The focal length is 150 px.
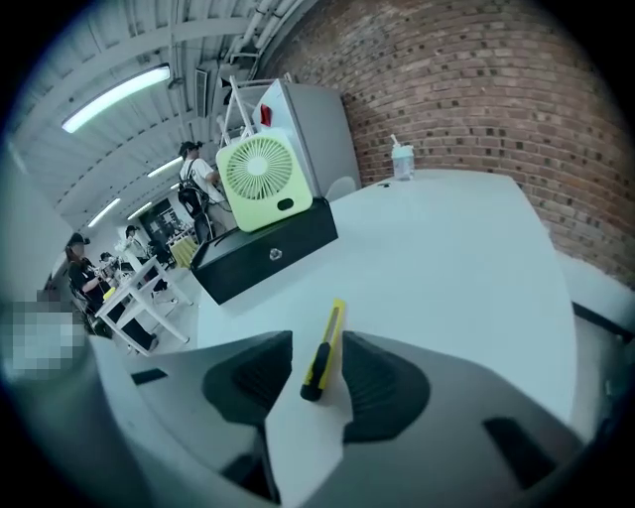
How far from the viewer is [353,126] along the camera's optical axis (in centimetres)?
102.8

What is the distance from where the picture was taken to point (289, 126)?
30.33 inches

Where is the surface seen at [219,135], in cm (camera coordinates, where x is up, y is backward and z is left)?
(224.7, -204.3, 182.7)

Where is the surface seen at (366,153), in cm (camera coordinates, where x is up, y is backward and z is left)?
(88.1, -110.6, -41.2)

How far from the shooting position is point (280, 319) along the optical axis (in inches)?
6.71

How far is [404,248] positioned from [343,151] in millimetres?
1161

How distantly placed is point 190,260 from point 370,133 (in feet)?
12.712

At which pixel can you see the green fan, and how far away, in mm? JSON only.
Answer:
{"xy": [260, 177], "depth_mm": 227}

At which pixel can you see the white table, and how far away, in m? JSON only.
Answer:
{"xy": [456, 257], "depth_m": 0.169}

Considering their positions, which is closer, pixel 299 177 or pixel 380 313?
pixel 380 313

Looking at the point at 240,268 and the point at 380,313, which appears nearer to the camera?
the point at 380,313

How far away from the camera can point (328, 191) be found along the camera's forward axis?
33.75 inches

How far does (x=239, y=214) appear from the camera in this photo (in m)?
0.229

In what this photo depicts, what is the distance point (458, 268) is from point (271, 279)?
0.276m

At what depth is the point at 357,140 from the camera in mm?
1085

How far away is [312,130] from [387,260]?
105.4cm

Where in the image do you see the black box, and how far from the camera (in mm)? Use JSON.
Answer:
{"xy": [264, 253], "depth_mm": 226}

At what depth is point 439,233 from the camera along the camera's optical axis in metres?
0.223

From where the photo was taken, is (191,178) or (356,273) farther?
(191,178)

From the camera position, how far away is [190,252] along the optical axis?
8.986 ft
